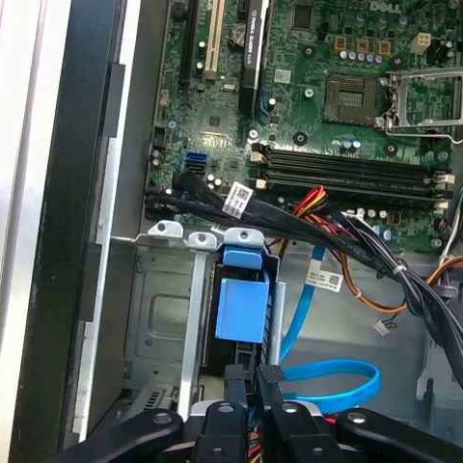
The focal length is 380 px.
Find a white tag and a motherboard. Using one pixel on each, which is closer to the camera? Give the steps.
White tag: at (238, 198), depth: about 23.3 cm
Motherboard: at (287, 96), depth: about 31.6 cm
Depths: 23.3 < 31.6
Closer: white tag
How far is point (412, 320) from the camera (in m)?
0.32
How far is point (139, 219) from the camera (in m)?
0.30
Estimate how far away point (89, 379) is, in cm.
15.5
